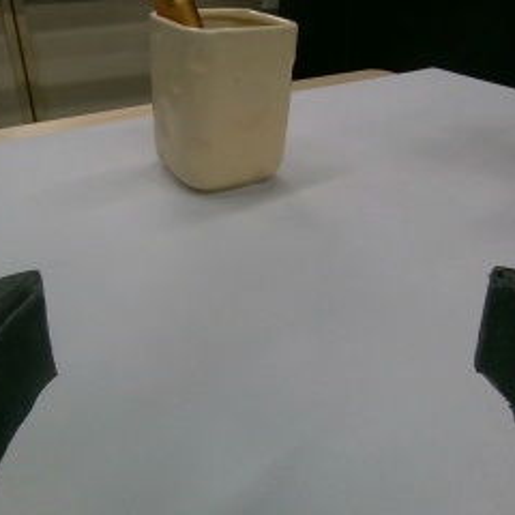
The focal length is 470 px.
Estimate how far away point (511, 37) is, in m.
1.051
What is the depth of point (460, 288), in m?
0.253
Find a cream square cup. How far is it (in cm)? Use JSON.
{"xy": [222, 65], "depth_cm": 28.0}
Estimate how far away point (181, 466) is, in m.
0.164
